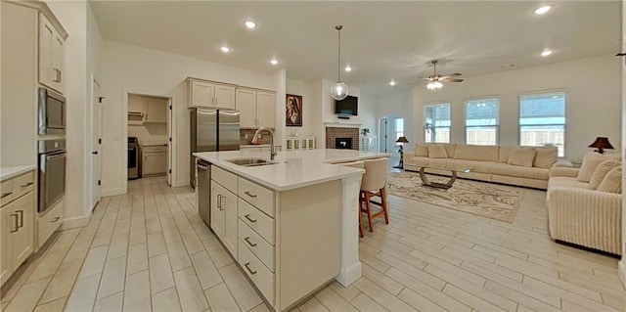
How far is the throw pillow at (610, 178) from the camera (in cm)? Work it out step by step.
Endpoints: (619, 165), (619, 193)
Actual size ≈ 27.4 cm
Size in the image = 193 − 165 = 28 px
Focal length ≈ 240 px
Distance from the camera = focal length × actual size ÷ size in the image = 240 × 27.4 ÷ 28 = 234.9 cm
